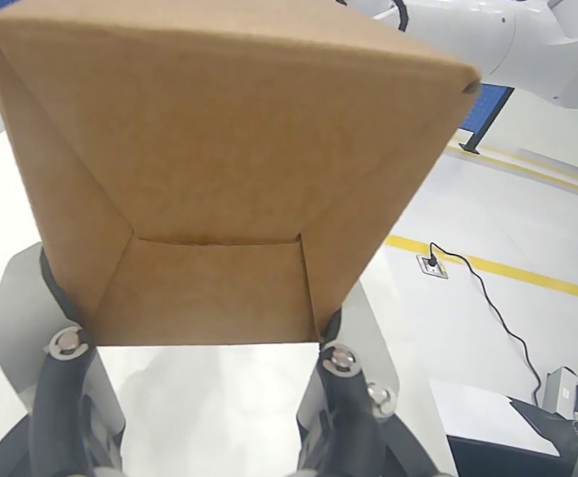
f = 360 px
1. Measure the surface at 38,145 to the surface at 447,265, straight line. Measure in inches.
76.3 in
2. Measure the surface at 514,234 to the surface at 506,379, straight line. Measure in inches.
46.6 in
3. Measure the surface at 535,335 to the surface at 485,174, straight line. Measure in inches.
64.5 in
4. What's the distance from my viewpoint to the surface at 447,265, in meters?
1.827 m
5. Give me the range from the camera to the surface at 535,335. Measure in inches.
63.3 in
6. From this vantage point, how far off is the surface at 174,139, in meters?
0.064 m
